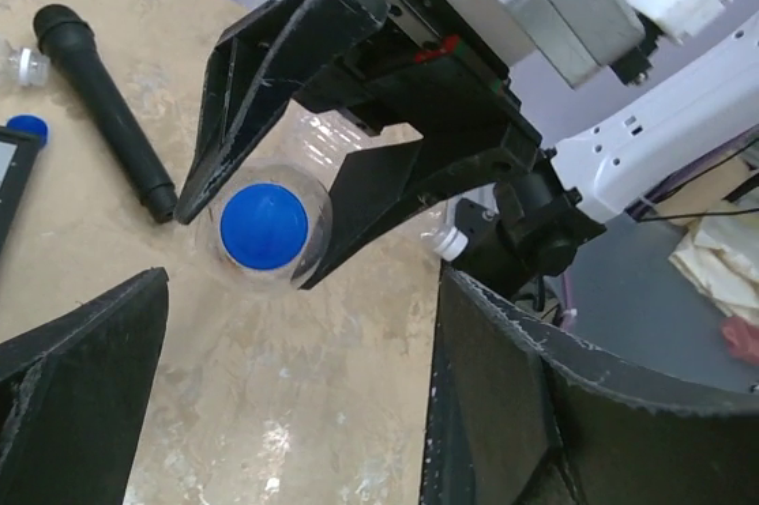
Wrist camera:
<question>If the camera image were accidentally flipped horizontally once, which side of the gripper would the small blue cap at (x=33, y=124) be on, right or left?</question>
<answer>right</answer>
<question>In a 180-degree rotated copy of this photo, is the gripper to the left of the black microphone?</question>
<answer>yes</answer>
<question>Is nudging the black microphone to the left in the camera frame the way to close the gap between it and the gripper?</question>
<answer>no</answer>
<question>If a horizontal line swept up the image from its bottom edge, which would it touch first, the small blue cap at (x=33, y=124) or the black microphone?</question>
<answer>the small blue cap</answer>
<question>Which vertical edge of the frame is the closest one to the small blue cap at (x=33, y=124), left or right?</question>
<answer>left</answer>
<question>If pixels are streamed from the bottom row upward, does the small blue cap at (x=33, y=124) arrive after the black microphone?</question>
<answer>no</answer>
